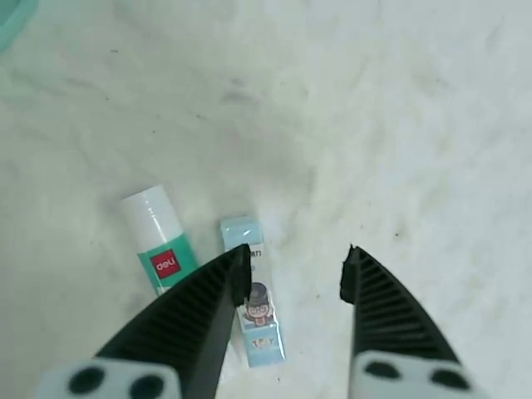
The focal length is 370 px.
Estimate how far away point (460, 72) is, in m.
0.161
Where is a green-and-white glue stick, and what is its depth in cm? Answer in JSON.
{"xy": [165, 253], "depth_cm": 14.9}
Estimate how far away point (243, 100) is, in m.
0.156
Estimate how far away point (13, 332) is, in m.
0.161
